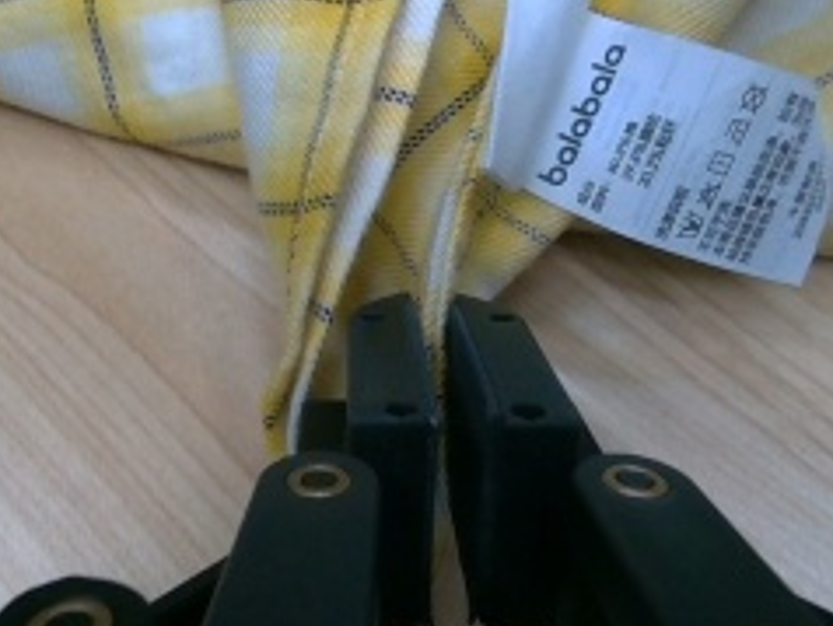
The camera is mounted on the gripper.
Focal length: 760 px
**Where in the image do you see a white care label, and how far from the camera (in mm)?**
(666,127), 112mm

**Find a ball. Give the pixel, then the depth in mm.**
not found

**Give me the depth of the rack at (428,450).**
no rack visible

